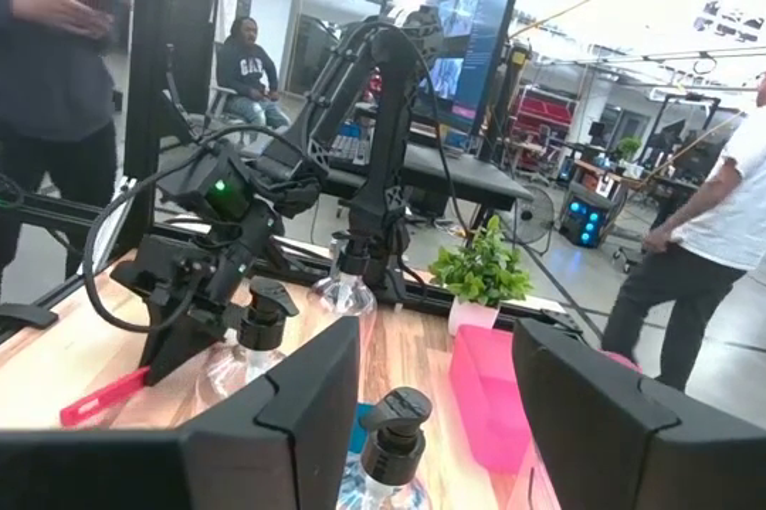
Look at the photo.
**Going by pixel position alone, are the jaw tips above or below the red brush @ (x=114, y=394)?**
In the 2D image, the jaw tips are above the red brush @ (x=114, y=394).

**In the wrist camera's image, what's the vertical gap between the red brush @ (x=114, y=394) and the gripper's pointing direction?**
Estimate: 0.207 meters down.

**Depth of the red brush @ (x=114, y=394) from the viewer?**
0.417 meters.

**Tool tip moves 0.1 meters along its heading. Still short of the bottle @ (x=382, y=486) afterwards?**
No.

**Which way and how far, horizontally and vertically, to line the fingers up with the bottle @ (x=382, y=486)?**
0.016 meters left and 0.135 meters down to line up with the bottle @ (x=382, y=486).

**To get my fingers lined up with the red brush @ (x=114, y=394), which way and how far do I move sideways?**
Roughly 0.264 meters left for the red brush @ (x=114, y=394).

